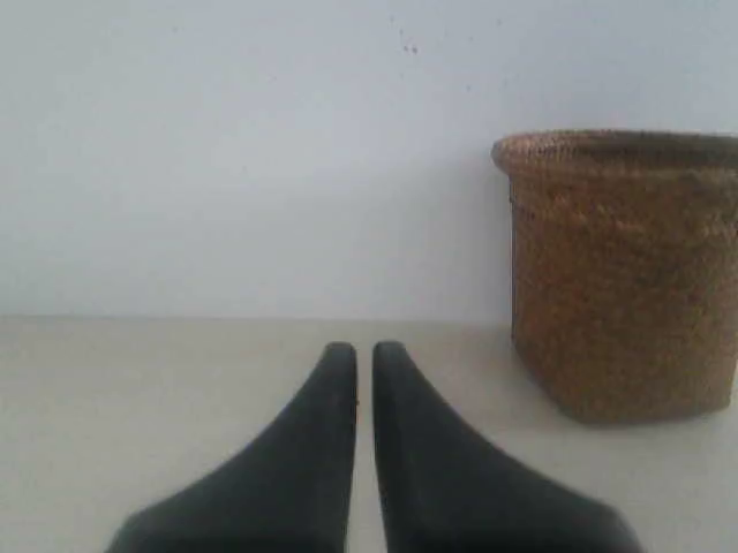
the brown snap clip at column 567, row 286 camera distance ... Not in this picture
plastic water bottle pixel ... Not in frame
